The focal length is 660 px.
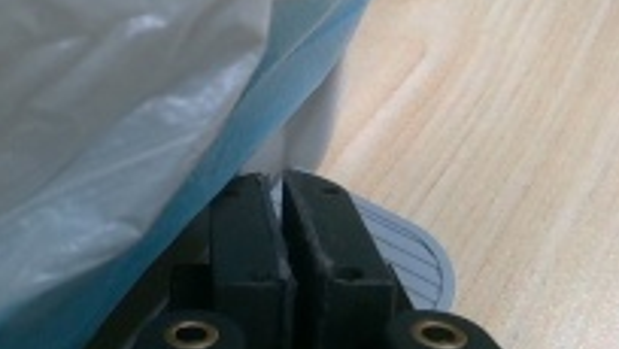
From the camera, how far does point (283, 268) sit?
7.9 centimetres

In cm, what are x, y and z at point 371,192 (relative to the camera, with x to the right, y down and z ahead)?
(1.2, 0.4, 13.9)

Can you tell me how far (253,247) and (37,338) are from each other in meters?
0.029

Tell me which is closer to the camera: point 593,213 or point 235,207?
point 235,207

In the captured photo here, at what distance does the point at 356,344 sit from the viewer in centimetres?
7.3

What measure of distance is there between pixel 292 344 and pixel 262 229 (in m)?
0.016

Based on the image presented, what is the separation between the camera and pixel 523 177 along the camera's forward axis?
14.2cm

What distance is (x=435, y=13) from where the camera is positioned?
0.569 ft

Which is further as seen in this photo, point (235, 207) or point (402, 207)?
point (402, 207)

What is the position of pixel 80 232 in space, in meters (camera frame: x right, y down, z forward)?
(-0.028, 0.007, 0.077)

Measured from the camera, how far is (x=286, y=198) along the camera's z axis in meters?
0.097

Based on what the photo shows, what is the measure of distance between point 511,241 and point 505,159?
0.020 m

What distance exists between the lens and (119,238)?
78 millimetres

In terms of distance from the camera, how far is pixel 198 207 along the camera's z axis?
3.57 inches

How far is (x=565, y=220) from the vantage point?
0.446 feet

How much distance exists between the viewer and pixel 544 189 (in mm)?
140

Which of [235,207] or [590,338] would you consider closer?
[235,207]

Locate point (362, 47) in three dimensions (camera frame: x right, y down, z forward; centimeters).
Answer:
(1.2, -3.1, 16.6)

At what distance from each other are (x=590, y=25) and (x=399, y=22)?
0.045m

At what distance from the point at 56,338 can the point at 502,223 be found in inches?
3.53

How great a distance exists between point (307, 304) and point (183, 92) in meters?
0.031
